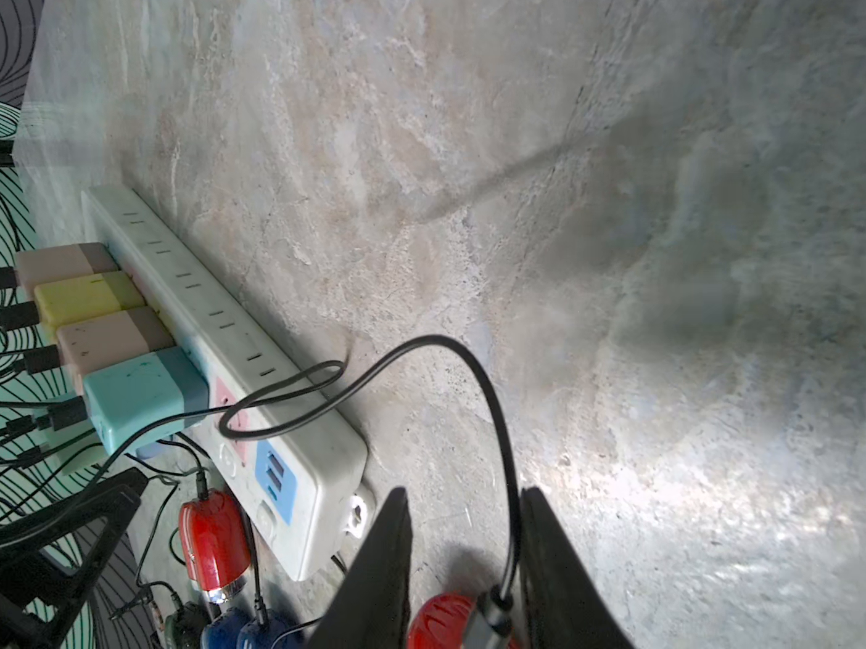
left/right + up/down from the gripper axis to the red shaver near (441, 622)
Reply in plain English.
It's 0.007 m left and 0.098 m down in the gripper's frame.
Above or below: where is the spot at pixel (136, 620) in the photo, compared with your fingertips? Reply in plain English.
The spot at pixel (136, 620) appears below the fingertips in the photo.
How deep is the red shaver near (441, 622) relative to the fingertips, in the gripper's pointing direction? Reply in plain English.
Around 0.026 m to go.
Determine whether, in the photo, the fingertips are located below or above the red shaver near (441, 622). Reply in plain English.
In the photo, the fingertips are above the red shaver near (441, 622).
